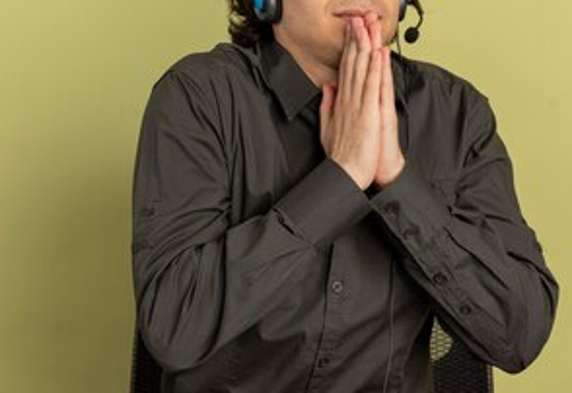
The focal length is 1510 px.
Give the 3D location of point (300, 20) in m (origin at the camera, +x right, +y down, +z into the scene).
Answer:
(0.02, -0.27, 2.33)

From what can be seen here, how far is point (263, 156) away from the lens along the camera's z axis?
90.1 inches

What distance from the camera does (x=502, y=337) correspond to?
86.1 inches

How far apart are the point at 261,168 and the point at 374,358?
1.09 feet

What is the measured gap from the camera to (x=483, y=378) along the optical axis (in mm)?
2320

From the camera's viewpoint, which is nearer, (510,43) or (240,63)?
(240,63)

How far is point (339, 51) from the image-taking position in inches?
91.4

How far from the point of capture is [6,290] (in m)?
2.92

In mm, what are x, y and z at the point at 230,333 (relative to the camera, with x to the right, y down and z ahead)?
(-75, 186, 2059)

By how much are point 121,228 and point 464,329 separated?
98 centimetres

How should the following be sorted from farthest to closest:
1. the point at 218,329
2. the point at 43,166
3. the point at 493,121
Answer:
the point at 43,166
the point at 493,121
the point at 218,329

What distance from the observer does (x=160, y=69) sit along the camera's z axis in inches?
116

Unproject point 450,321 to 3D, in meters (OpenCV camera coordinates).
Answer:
(0.24, 0.18, 2.22)

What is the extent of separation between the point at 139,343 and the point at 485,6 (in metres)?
1.10

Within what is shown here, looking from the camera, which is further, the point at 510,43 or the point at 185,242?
the point at 510,43

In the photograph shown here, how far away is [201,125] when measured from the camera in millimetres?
2244

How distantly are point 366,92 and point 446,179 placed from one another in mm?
237

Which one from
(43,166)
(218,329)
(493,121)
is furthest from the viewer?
(43,166)

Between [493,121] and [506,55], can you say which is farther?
[506,55]

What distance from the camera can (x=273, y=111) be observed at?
2.34 m

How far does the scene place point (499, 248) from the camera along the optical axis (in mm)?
2217

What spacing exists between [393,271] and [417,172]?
17 centimetres

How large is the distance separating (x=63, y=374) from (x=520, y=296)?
112 cm
